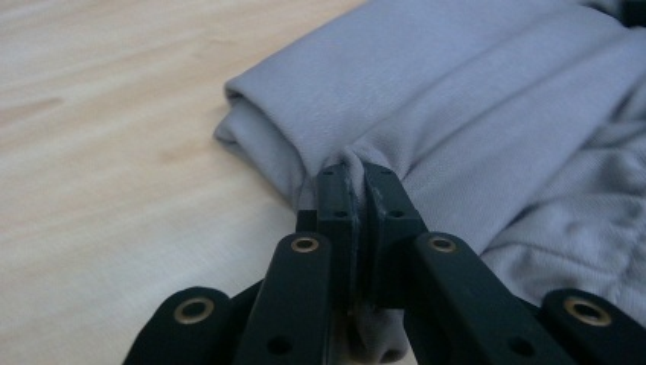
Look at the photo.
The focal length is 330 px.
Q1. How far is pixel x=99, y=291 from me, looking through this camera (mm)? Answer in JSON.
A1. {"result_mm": 113}

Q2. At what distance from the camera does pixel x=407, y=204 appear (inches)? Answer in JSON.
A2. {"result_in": 3.3}

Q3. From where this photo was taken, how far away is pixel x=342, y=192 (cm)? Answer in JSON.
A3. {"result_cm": 9.1}

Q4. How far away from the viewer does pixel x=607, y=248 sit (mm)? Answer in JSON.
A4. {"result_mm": 101}

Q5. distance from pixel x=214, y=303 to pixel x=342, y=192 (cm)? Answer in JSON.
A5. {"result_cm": 4.4}

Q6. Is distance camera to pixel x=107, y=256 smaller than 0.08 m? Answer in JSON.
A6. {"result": false}

